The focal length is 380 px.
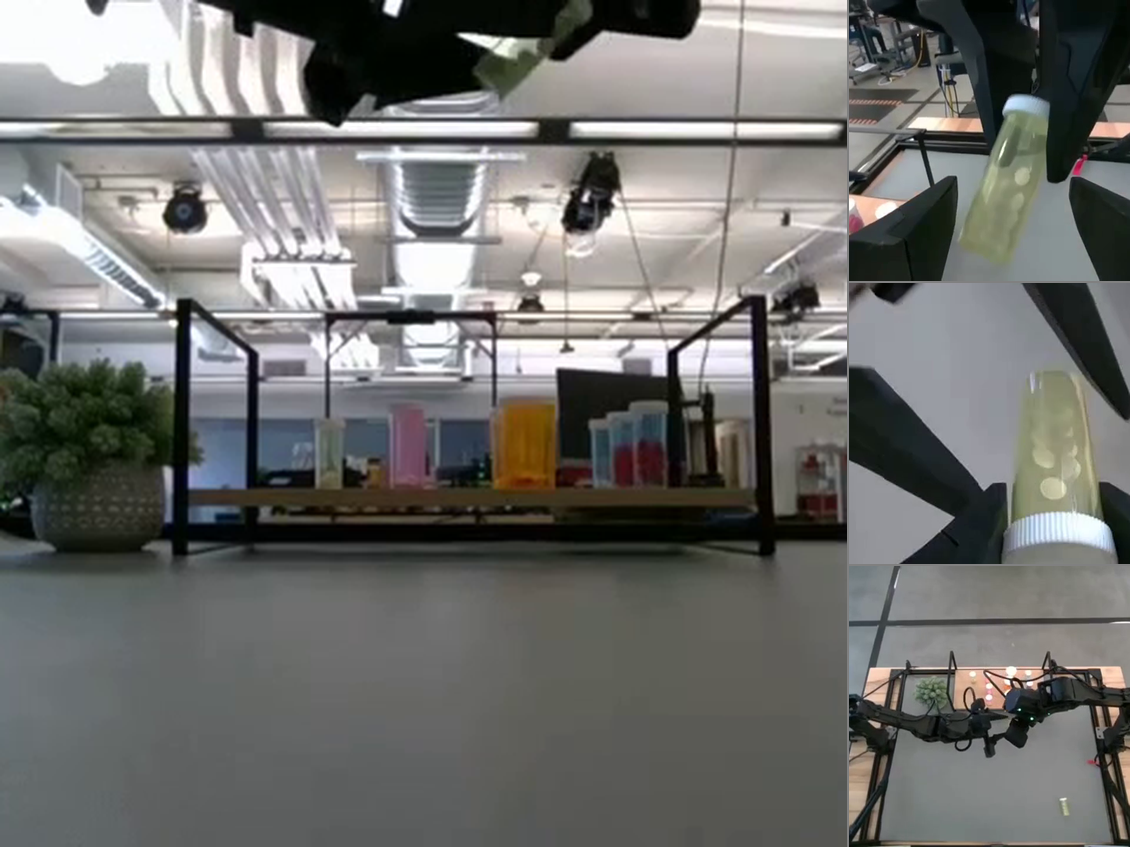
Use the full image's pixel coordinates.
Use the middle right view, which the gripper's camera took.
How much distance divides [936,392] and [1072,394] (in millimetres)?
299

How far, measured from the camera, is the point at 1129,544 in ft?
0.257

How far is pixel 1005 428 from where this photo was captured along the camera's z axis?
382 millimetres

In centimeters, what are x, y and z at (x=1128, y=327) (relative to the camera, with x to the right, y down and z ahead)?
(13.6, -9.4, 36.5)

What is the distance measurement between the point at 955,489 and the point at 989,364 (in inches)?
11.52

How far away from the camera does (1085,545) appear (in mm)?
75

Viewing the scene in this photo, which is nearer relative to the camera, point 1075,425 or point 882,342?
point 1075,425

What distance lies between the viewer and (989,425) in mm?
386

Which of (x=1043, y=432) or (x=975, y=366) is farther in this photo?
(x=975, y=366)

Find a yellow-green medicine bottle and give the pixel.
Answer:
(1054, 458)

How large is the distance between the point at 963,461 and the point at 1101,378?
0.296 metres

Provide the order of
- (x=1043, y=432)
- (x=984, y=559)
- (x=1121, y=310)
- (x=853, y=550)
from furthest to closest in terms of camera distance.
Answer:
(x=853, y=550) → (x=1121, y=310) → (x=1043, y=432) → (x=984, y=559)

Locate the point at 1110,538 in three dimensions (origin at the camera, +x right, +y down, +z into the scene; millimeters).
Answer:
(26, 25, 80)

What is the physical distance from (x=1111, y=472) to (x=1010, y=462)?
9.9 centimetres

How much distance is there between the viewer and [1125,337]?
36.5cm

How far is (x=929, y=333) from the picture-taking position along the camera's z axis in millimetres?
411

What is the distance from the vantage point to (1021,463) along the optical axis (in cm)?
10.1

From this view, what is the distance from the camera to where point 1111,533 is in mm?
85
